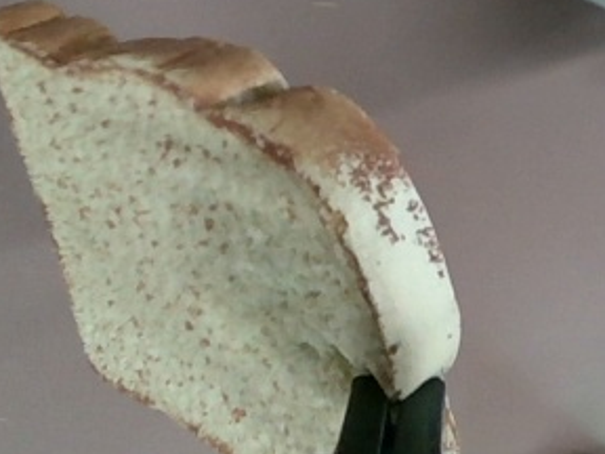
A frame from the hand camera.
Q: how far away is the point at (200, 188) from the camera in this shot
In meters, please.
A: 0.174 meters
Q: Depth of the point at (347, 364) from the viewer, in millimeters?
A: 164 millimeters
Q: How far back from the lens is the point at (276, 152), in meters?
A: 0.150 meters
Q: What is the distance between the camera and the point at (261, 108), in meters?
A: 0.159 meters
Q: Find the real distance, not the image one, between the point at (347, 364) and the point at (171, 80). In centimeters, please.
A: 6.6 centimeters
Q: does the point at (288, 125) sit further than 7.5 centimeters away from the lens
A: yes
